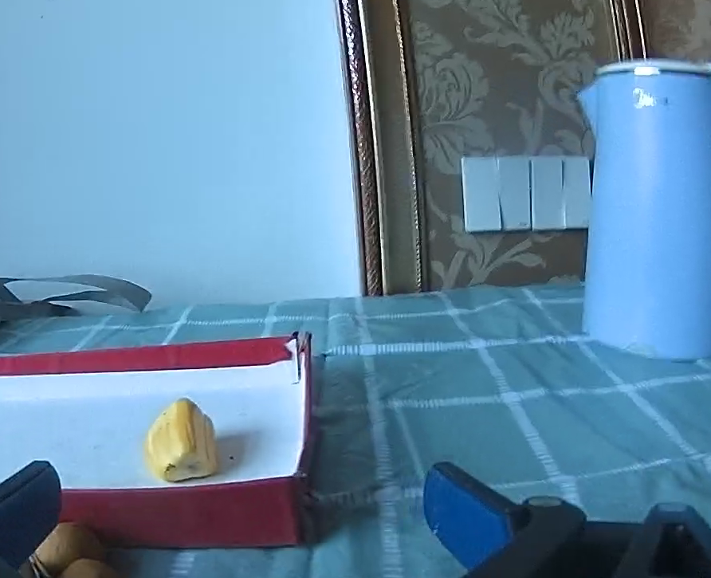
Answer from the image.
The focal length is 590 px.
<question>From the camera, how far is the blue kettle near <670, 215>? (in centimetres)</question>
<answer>42.5 centimetres</answer>
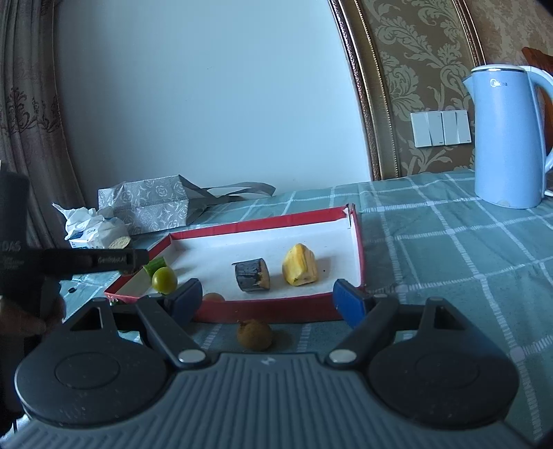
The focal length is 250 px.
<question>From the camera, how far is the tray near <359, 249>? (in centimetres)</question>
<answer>25.7 centimetres</answer>
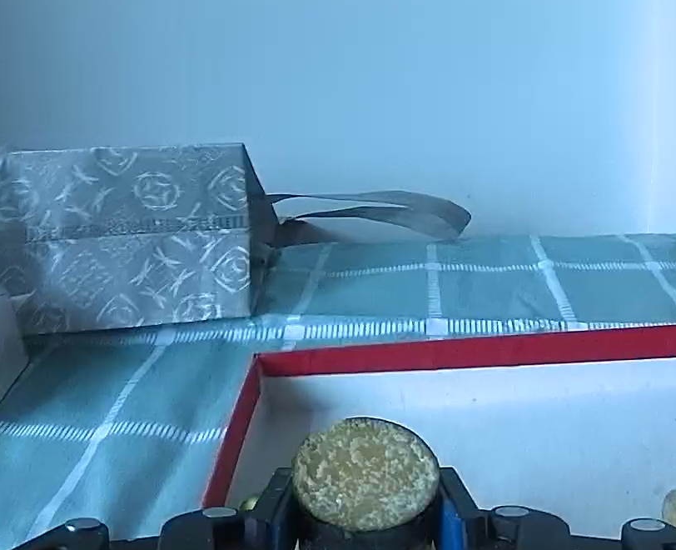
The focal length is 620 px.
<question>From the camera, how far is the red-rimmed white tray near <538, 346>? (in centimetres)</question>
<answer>31.3 centimetres</answer>
